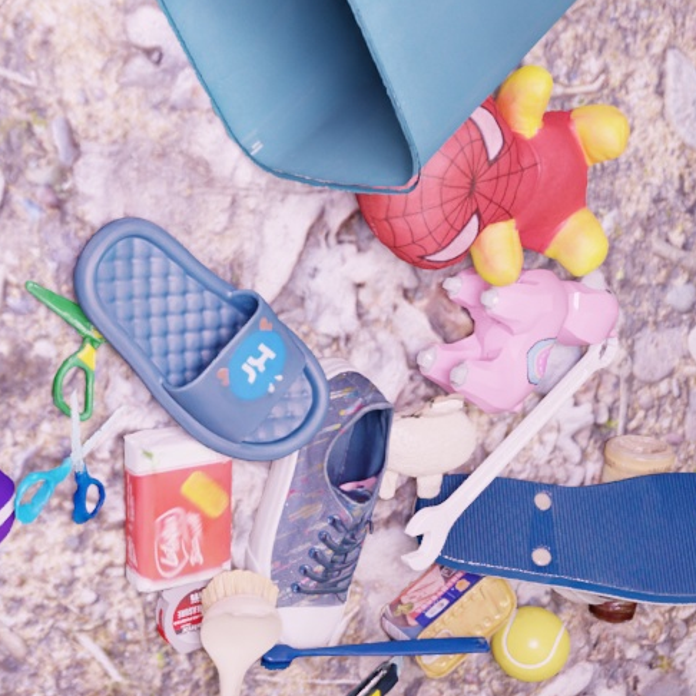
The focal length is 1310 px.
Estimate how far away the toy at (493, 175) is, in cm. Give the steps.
Edge pixels: (357, 202), (629, 125)
True span: about 19.6 cm
Apparent span = sqrt((629 - 357)^2 + (202 - 125)^2) = 283 px
Depth = focal length * true span / apparent span = 1310 * 19.6 / 283 = 90.7 cm
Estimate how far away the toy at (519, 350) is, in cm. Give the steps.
Edge pixels: (418, 366), (617, 303)
True span: about 16.0 cm
Apparent span = sqrt((617 - 418)^2 + (366 - 303)^2) = 209 px
Depth = focal length * true span / apparent span = 1310 * 16.0 / 209 = 100.3 cm
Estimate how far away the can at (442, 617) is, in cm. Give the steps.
Edge pixels: (416, 662), (506, 580)
True span: about 10.0 cm
Apparent span = sqrt((506 - 416)^2 + (662 - 580)^2) = 122 px
Depth = focal length * true span / apparent span = 1310 * 10.0 / 122 = 107.4 cm
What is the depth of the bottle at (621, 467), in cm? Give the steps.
Edge pixels: (640, 434), (624, 622)
True span: about 16.3 cm
Apparent span = sqrt((640 - 624)^2 + (622 - 434)^2) = 189 px
Depth = focal length * true span / apparent span = 1310 * 16.3 / 189 = 113.0 cm
